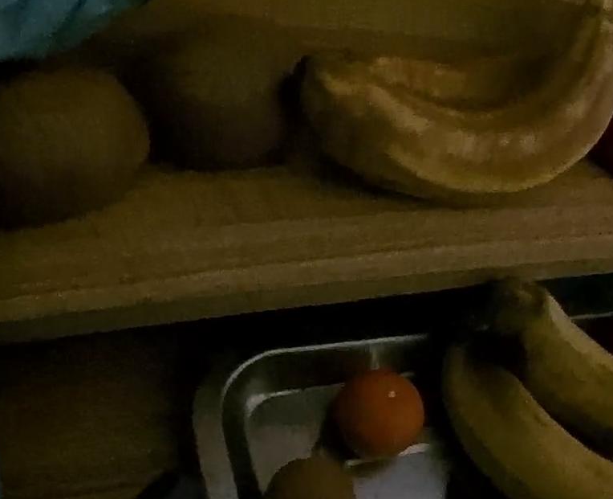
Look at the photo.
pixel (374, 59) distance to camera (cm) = 21
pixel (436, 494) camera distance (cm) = 20
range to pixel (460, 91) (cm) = 23
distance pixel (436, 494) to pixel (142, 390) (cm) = 12
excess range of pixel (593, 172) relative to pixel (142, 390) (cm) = 5
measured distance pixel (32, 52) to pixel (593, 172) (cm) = 24
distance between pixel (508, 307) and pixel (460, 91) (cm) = 9
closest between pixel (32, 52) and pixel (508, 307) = pixel (32, 52)
